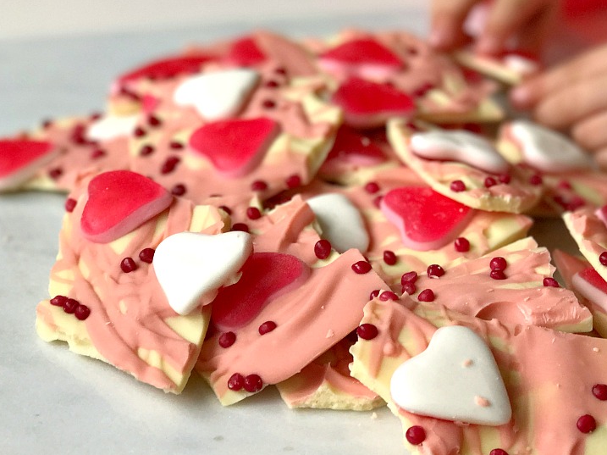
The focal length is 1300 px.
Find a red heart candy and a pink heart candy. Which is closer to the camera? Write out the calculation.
Red heart candy: pixel (166, 68), depth ≈ 32.5 cm
Pink heart candy: pixel (256, 288), depth ≈ 25.4 cm
Compare the depths: 25.4 < 32.5
Closer: pink heart candy
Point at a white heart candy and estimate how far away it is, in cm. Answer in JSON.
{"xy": [453, 380], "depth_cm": 23.7}
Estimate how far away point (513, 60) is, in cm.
34.4
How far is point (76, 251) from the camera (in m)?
0.266
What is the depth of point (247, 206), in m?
0.273
